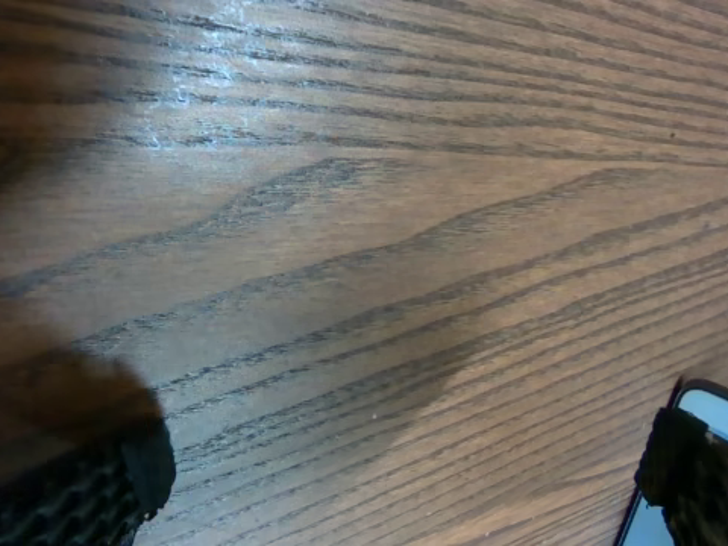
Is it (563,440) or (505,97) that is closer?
(505,97)

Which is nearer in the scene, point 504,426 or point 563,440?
point 504,426

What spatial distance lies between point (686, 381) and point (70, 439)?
0.224 metres

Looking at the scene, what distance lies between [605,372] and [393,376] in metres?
0.092

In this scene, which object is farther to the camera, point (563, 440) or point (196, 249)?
point (563, 440)

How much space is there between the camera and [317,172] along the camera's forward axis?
3.73 inches

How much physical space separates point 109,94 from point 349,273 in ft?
0.177

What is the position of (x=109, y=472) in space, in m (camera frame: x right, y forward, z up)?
(-0.041, 0.081, -0.032)

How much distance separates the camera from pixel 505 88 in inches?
4.20

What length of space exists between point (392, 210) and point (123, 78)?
5.4 cm

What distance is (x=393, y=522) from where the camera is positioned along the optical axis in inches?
5.75

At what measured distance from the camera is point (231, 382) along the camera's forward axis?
10.3cm

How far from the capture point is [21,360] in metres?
0.084

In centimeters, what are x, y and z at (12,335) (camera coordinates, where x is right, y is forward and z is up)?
(-5.7, 8.2, -1.0)

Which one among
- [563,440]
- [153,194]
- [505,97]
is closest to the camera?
[153,194]

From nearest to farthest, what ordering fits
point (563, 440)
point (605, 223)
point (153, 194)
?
point (153, 194), point (605, 223), point (563, 440)

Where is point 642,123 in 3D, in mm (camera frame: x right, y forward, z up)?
(77, 131, 41)

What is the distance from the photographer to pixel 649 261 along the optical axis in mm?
157

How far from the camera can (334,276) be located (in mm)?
105

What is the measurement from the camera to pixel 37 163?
7.4 cm

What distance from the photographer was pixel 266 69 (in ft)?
0.274

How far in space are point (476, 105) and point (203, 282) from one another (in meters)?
0.067

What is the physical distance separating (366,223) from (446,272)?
0.027 meters
